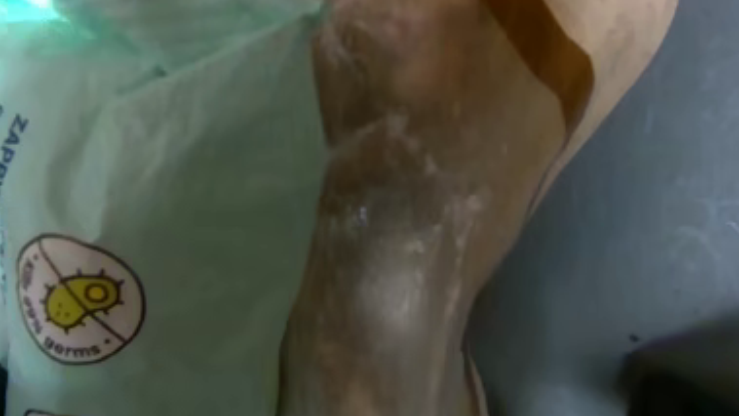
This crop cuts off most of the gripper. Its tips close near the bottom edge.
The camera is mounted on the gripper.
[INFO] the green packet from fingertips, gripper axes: Left 2.3 centimetres, then up 4.4 centimetres, then back 0.9 centimetres.
